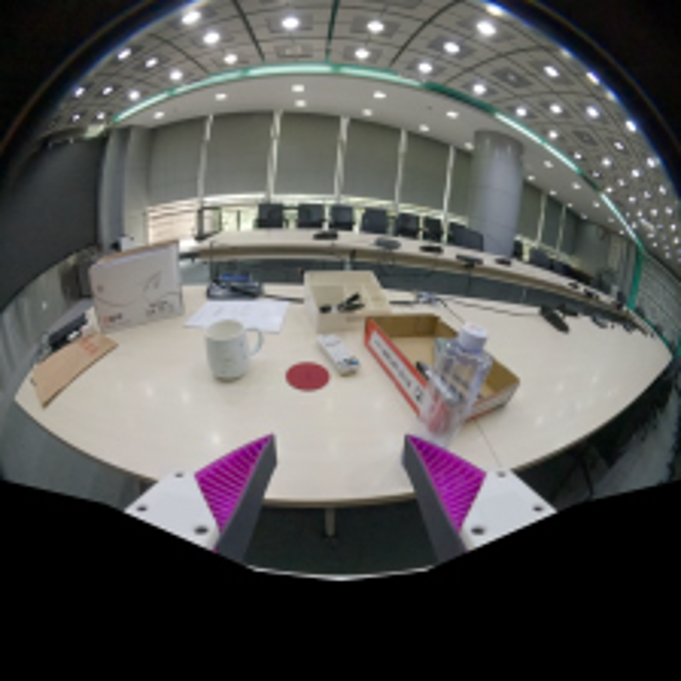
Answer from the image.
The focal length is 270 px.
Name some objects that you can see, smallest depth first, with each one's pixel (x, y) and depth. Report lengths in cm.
- clear plastic bottle: [463, 366], 25.5 cm
- white mug: [226, 348], 46.1 cm
- red round coaster: [308, 375], 54.5 cm
- white remote control: [345, 363], 55.6 cm
- white cardboard box: [132, 287], 58.9 cm
- orange cardboard box: [396, 342], 70.4 cm
- white cardboard box: [320, 287], 74.9 cm
- white paper sheet: [269, 317], 75.7 cm
- black office chair: [457, 235], 333.5 cm
- black office chair: [539, 256], 339.2 cm
- black office chair: [269, 214], 436.5 cm
- black office chair: [308, 214], 446.6 cm
- black office chair: [372, 220], 471.8 cm
- black office chair: [342, 217], 476.8 cm
- black office chair: [408, 226], 510.6 cm
- black office chair: [433, 229], 549.3 cm

